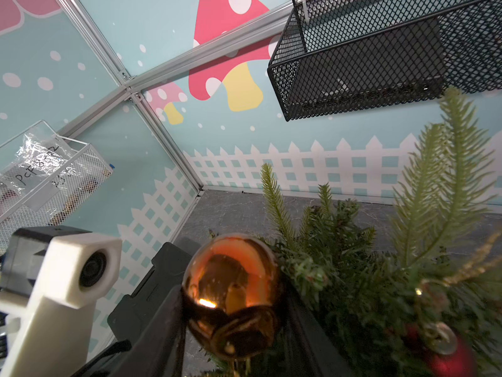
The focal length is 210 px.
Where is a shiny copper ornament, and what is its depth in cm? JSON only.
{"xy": [231, 283], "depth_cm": 7.8}
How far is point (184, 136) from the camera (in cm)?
75.0
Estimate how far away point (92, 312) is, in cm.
13.9
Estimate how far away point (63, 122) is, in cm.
54.8
